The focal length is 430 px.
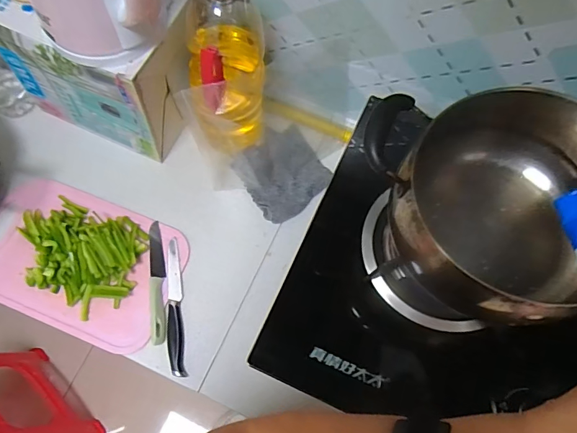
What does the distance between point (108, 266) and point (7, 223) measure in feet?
0.618

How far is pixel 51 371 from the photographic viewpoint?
114.5 cm

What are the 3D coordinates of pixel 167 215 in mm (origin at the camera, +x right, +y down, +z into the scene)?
(-202, 3, 685)

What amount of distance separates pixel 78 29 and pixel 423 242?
45.1 centimetres

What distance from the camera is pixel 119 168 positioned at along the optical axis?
0.717 m

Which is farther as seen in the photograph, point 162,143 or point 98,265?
point 162,143

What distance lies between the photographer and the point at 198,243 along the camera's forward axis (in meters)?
0.660

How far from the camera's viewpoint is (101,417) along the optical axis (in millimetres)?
1221

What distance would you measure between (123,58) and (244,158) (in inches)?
8.52

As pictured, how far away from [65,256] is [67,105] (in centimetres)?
24.4

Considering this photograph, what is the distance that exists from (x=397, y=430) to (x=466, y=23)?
17.91 inches

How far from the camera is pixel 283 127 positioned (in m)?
0.754

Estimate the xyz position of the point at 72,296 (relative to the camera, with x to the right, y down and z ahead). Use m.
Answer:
(-0.326, 0.121, 0.599)

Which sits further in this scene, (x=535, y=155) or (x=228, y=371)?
(x=228, y=371)

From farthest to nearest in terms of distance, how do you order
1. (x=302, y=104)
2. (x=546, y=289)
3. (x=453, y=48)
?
(x=302, y=104), (x=453, y=48), (x=546, y=289)

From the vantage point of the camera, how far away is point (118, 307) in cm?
60.3

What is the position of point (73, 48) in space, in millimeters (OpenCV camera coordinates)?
(-264, -199, 524)

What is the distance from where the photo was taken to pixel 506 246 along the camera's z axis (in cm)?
51.8

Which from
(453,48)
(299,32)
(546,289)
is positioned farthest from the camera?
(299,32)

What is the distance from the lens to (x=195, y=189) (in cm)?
69.9

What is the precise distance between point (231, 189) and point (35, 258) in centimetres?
31.9

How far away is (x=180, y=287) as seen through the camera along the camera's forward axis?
62.9 centimetres

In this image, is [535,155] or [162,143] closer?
[535,155]
